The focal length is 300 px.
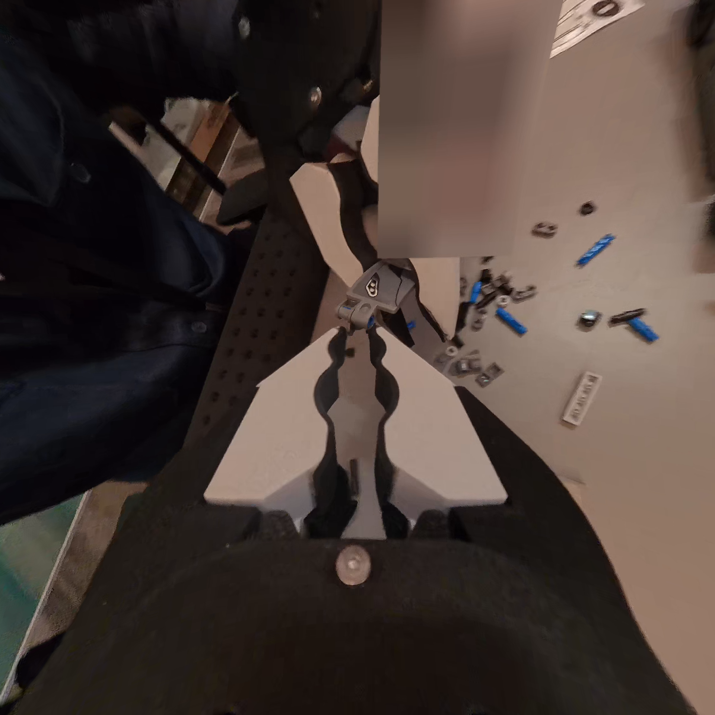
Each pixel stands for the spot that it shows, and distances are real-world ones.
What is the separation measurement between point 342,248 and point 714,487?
213 mm

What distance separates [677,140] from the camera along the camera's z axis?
199 mm

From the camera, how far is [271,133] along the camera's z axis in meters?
0.137

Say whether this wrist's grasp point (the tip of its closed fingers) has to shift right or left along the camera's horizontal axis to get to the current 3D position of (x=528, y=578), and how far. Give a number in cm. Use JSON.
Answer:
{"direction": "right", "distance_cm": 2.7}

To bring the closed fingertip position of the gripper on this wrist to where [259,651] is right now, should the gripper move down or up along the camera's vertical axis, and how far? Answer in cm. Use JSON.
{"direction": "down", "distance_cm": 5.5}

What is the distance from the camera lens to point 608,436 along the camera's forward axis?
167 millimetres

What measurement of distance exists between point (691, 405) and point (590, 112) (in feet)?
0.739

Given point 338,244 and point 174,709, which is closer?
point 174,709

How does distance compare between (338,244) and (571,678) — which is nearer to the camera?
(571,678)

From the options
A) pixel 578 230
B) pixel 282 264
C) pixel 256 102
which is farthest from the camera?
pixel 282 264

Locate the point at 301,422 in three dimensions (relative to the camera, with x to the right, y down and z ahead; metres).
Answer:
(-0.015, 0.018, 0.081)

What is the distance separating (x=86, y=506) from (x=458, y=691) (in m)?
2.127

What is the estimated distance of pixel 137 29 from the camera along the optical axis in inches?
10.17

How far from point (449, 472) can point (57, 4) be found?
14.9 centimetres

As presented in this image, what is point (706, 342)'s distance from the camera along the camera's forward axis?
162mm

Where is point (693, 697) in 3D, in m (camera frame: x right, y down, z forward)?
(0.143, 0.145, 0.128)

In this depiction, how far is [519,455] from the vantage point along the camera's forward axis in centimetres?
7.3

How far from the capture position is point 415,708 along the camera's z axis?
0.037 m

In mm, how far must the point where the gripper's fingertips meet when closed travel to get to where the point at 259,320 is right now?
161

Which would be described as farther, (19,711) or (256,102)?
(256,102)

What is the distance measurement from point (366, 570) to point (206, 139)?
8.165 feet

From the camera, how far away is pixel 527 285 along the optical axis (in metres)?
0.208

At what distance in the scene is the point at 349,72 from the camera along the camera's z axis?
10.7 cm

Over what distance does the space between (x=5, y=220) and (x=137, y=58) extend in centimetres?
20.1

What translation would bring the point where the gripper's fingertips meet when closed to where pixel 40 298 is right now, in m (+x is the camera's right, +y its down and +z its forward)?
(-0.227, -0.027, 0.062)

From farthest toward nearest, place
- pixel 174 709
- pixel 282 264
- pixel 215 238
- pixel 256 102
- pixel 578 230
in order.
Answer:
pixel 215 238
pixel 282 264
pixel 578 230
pixel 256 102
pixel 174 709

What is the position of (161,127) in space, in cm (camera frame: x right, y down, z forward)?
(-39.6, -46.3, 60.5)
